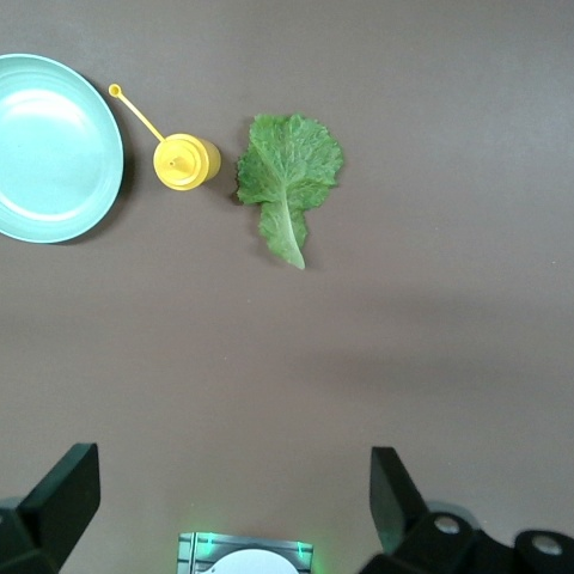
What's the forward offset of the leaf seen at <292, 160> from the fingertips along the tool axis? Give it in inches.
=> around 14.7in
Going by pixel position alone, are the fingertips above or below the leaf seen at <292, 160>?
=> below
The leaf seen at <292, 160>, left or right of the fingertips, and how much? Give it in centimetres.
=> right 3.9cm
